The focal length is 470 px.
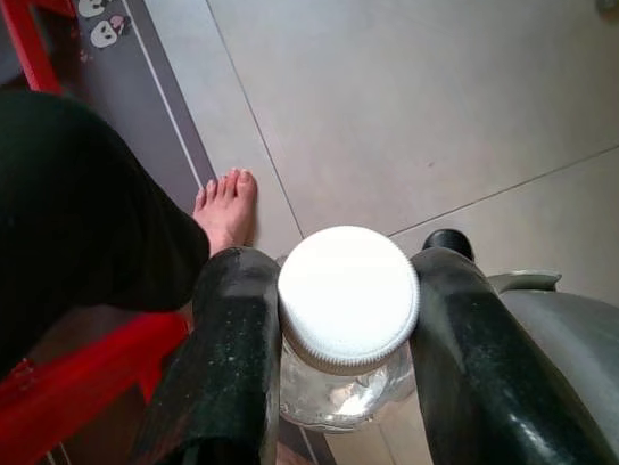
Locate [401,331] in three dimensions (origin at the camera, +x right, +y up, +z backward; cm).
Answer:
(1.6, -1.8, -8.2)

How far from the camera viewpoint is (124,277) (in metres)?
0.330

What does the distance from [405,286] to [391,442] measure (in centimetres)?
68.4

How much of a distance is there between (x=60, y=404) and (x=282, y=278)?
1.687 feet

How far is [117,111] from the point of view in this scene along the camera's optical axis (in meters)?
0.728

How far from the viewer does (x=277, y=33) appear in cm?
67.6

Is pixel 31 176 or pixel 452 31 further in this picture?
pixel 452 31

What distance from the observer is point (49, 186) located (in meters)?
0.245

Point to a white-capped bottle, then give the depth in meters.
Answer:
(349, 306), 0.084 meters

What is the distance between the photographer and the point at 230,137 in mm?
703

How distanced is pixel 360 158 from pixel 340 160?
0.028 metres

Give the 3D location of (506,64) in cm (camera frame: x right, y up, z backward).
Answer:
(26.3, 22.3, -62.1)

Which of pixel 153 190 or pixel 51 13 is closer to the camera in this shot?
pixel 153 190

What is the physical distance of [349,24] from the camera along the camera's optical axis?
0.656 metres

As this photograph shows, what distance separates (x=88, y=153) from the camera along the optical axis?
0.876ft

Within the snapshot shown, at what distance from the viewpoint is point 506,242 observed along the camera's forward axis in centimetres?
63.4

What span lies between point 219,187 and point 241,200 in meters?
0.043

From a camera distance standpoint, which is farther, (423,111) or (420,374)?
(423,111)
